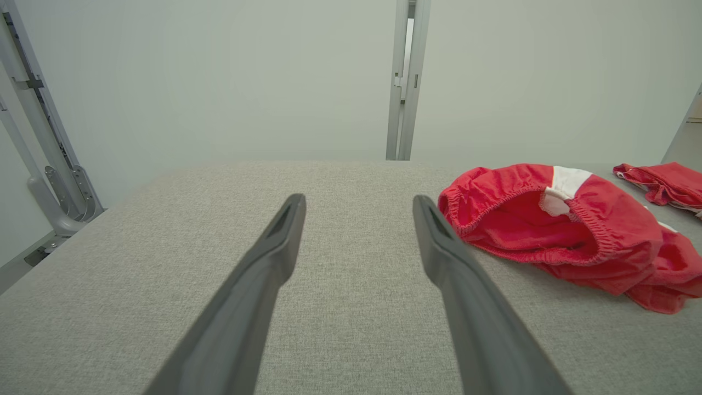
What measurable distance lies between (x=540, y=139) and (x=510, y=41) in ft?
1.08

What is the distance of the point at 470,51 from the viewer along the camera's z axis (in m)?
0.72

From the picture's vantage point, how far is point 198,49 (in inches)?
27.79

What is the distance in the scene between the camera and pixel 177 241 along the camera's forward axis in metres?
0.31

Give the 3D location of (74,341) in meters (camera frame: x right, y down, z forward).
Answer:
(-0.227, 0.127, 0.204)

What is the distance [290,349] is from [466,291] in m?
0.19

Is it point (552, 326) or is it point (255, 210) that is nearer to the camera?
point (552, 326)

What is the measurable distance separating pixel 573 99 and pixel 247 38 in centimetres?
96.3

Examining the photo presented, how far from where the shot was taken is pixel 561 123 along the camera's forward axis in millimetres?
825

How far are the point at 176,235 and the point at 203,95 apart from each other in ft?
1.94

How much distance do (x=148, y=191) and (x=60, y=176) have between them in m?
0.72

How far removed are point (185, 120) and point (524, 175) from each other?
0.88 m

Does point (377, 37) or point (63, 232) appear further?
point (63, 232)

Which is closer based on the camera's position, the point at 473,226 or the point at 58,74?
the point at 473,226

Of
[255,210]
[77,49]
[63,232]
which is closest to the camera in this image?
[255,210]

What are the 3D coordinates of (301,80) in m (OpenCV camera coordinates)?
(-0.139, -0.303, 0.754)

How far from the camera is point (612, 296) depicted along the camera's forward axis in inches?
9.62

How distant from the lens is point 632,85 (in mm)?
775

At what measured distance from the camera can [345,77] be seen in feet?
2.48

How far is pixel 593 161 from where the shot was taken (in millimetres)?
883

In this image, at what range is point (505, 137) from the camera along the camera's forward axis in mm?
841

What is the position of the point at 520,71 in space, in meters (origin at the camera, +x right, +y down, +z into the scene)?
(0.484, -0.331, 0.750)

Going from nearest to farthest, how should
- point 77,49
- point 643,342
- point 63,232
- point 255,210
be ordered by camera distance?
point 643,342
point 255,210
point 77,49
point 63,232
